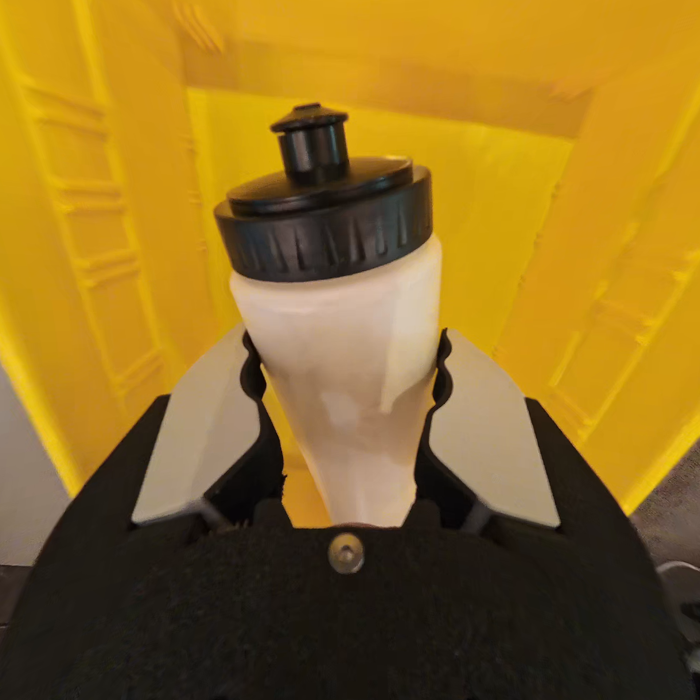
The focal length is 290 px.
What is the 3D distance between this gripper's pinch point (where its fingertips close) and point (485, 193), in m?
0.102

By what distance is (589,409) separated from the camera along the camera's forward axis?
128 millimetres

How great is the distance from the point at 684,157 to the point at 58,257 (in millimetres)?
204

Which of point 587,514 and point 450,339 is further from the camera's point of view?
point 450,339

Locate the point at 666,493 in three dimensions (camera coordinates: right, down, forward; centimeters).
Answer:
(137.1, 62.4, 127.3)

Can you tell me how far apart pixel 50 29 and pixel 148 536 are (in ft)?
0.430

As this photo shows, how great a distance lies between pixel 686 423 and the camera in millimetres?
96

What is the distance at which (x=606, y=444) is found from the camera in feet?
0.397

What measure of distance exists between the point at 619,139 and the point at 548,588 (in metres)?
0.163

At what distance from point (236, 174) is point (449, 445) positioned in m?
0.161

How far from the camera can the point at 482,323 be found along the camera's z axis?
0.188 m

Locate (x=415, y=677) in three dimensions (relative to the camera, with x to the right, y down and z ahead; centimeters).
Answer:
(0.8, 4.2, 3.8)

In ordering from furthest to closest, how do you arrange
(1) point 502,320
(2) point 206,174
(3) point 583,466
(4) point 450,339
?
(1) point 502,320
(2) point 206,174
(4) point 450,339
(3) point 583,466

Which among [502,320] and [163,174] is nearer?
[163,174]

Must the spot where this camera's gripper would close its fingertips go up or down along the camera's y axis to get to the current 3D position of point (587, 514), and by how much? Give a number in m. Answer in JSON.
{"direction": "down", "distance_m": 0.043}

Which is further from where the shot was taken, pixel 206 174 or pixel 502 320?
pixel 502 320

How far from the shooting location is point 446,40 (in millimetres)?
108

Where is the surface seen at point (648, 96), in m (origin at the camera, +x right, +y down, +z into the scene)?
(0.110, -0.093, 0.108)

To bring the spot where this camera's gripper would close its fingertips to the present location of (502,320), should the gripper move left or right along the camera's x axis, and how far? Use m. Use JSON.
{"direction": "right", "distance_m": 0.097}

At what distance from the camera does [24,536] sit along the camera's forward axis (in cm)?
30.3

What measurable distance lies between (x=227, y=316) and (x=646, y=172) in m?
0.208

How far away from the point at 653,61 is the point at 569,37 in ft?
0.111

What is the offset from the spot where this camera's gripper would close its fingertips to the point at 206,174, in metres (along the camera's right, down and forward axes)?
(-0.073, -0.079, 0.007)

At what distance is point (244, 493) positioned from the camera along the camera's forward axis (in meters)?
0.067

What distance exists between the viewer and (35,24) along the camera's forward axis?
7.6 cm

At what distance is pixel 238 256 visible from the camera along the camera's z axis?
0.079m

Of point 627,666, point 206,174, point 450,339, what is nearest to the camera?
point 627,666
